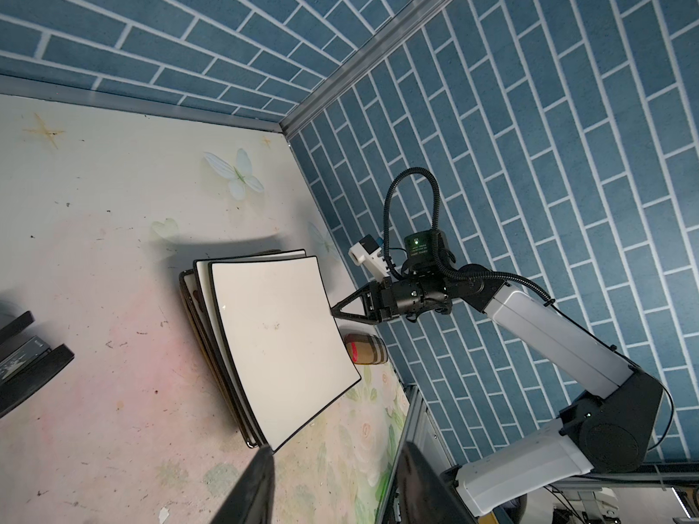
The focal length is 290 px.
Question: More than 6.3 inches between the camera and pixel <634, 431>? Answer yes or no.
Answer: Yes.

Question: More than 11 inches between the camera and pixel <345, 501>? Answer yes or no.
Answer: Yes.

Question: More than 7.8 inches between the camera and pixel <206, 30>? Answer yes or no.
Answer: Yes.

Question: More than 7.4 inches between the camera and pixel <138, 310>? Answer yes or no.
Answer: Yes.

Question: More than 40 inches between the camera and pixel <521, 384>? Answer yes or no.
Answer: No.

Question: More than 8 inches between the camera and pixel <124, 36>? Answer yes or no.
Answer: Yes.

